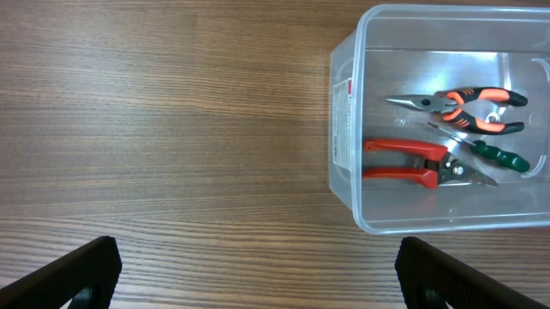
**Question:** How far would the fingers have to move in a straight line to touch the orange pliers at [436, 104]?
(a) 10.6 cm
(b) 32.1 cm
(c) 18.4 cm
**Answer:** (b) 32.1 cm

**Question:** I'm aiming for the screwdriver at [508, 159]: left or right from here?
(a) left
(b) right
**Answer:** (b) right

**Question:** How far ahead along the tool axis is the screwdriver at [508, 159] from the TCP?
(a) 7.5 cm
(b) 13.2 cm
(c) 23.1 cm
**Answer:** (c) 23.1 cm

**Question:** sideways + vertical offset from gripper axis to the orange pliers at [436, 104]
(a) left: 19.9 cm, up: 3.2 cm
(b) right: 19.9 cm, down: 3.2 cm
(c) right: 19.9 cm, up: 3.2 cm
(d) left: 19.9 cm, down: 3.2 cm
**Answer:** (b) right: 19.9 cm, down: 3.2 cm

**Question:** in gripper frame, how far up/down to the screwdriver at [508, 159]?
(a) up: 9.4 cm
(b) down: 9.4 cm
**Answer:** (b) down: 9.4 cm

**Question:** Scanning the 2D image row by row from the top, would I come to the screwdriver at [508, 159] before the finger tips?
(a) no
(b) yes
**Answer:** (b) yes

